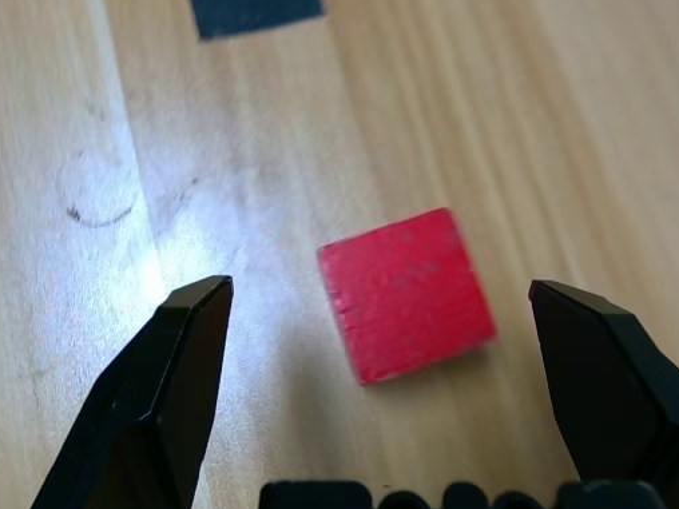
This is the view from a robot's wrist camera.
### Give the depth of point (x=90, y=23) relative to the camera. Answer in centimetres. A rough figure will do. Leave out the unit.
20

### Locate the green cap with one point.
Not in frame.

